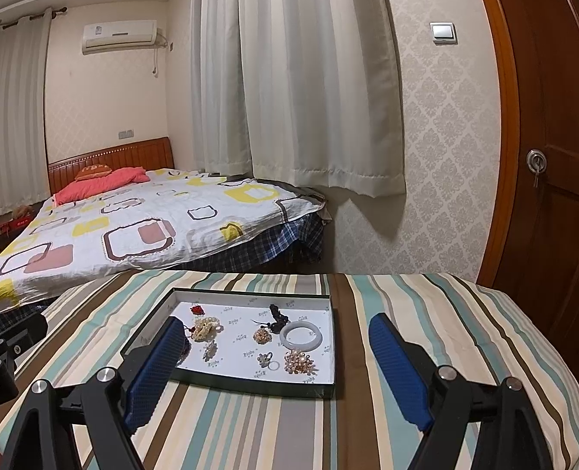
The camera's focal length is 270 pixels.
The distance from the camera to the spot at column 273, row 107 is 1117 millimetres.
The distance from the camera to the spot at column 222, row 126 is 1409 millimetres.
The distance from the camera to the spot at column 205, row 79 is 1456 millimetres.
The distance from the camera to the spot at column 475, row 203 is 698 millimetres.
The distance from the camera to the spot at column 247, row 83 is 1183 millimetres.
